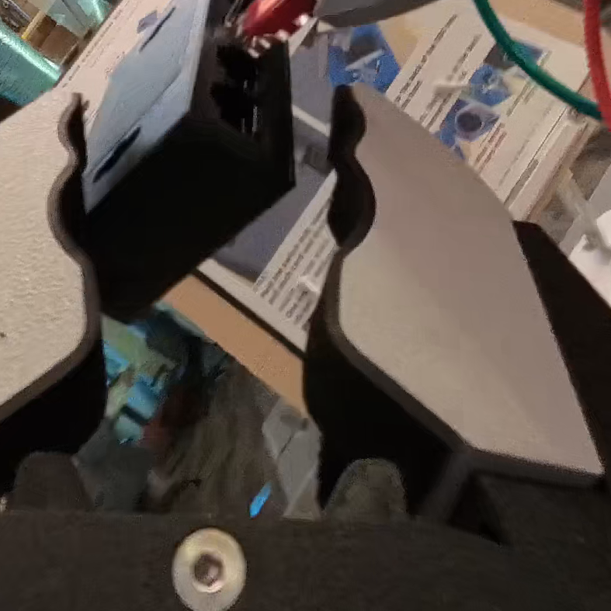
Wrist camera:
The range from the camera to the spot at pixel (131,123) is 112 millimeters.
The distance between the lens and the spot at pixel (381,317) is 81 millimeters.
The spot at pixel (466,67) and the spot at pixel (204,473) sit about 4603 millimeters from each other.
